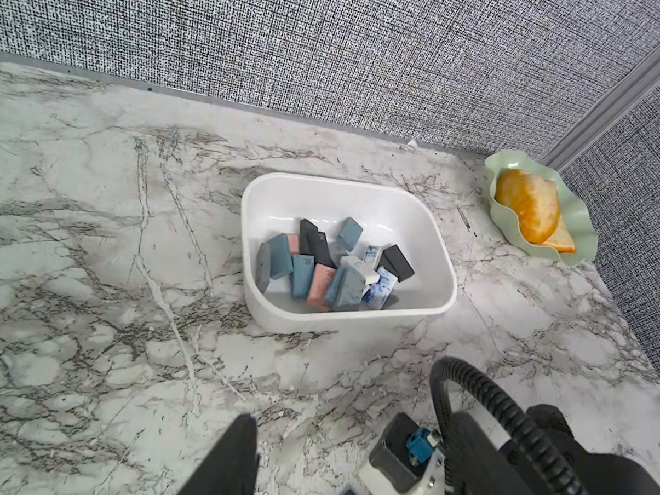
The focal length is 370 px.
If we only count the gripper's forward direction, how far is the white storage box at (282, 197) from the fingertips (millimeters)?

330 mm.

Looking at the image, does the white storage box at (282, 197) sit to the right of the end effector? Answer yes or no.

No.

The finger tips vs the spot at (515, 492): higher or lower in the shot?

Higher.

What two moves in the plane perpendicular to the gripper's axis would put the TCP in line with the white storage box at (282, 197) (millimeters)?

74 mm to the left and 82 mm down.

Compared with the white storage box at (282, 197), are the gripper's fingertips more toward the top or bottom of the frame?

Bottom.

